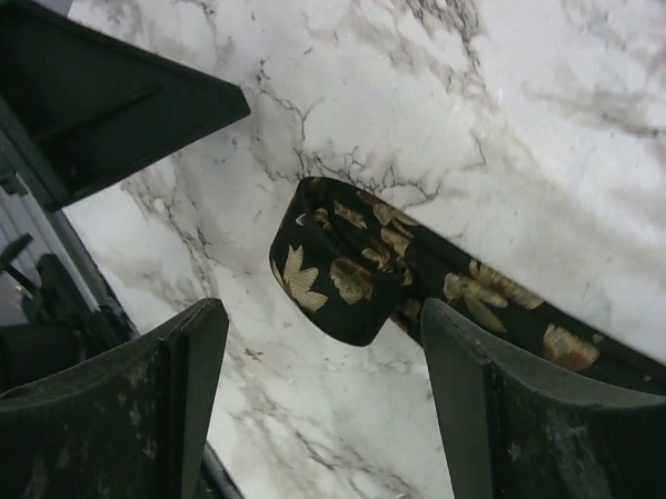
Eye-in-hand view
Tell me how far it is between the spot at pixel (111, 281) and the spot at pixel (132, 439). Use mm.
312 mm
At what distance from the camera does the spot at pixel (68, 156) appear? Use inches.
6.3 in
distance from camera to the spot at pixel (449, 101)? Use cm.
21.4 cm
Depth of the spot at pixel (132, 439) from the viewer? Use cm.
8.5 cm
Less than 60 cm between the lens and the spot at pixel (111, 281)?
Yes
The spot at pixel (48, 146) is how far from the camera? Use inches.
6.0 in
